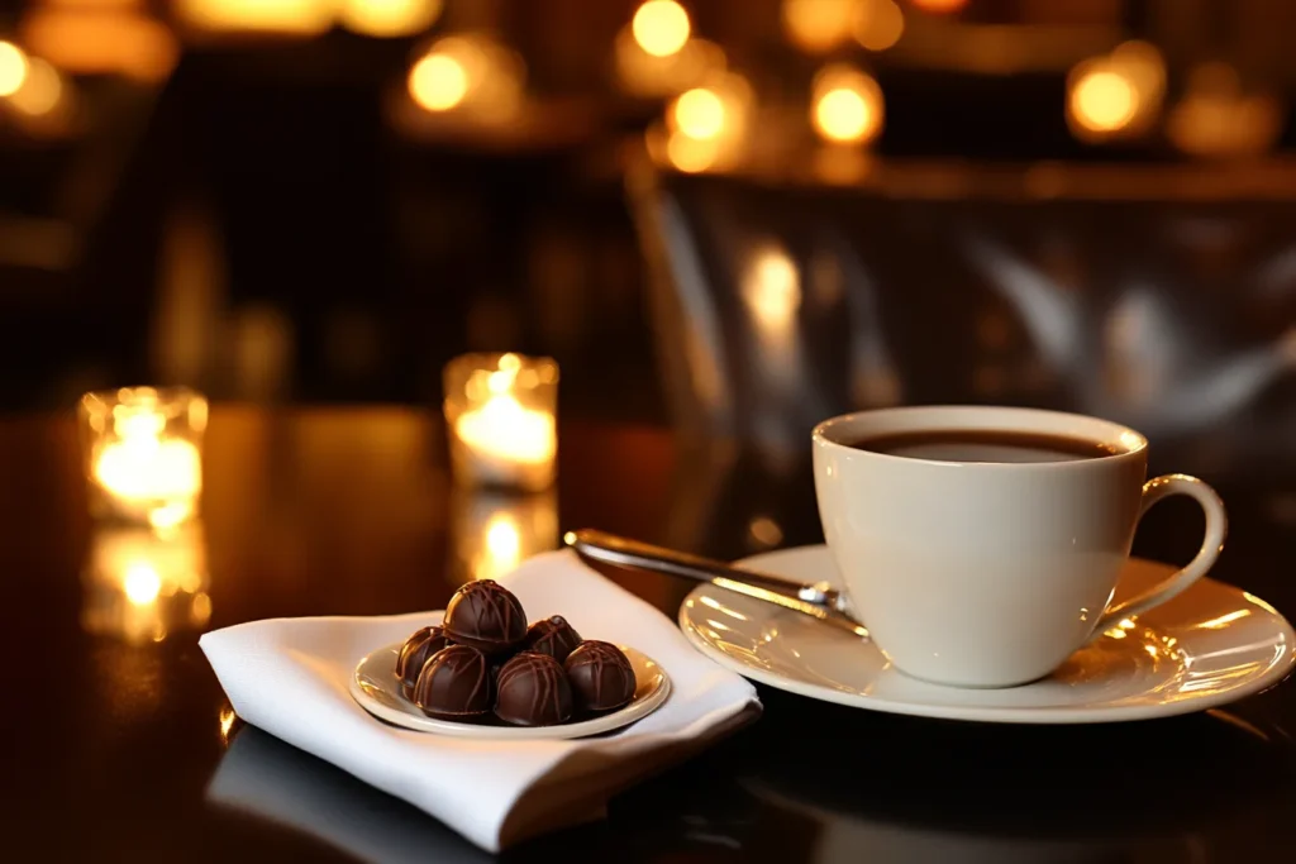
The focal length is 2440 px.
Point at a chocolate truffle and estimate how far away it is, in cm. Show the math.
Pixel: (485, 617)
Opposite edges: (448, 605), (525, 633)
Size in the image = √((525 − 448)² + (633 − 605)²) = 82 px
Physical size ≈ 2.3 cm
Depth = focal length × physical size / size in the image = 2440 × 2.3 / 82 = 68.4 cm
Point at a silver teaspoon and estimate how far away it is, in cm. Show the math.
Pixel: (718, 576)
Opposite edges: (565, 536), (866, 630)
Size in the image = √((866 − 565)² + (630 − 536)²) = 315 px
Physical size ≈ 10.5 cm
Depth = focal length × physical size / size in the image = 2440 × 10.5 / 315 = 81.3 cm
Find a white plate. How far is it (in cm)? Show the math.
Pixel: (409, 715)
Opposite edges: (352, 695), (657, 707)
Size in the image = √((657 − 352)² + (707 − 695)²) = 305 px
Physical size ≈ 8.6 cm
Depth = focal length × physical size / size in the image = 2440 × 8.6 / 305 = 68.8 cm
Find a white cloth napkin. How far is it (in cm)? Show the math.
Pixel: (482, 772)
Opposite edges: (229, 698), (754, 717)
Size in the image = √((754 − 229)² + (717 − 698)²) = 525 px
Physical size ≈ 14.5 cm
Depth = focal length × physical size / size in the image = 2440 × 14.5 / 525 = 67.4 cm
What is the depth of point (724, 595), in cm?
81.3
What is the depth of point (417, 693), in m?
0.683
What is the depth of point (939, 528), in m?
0.723
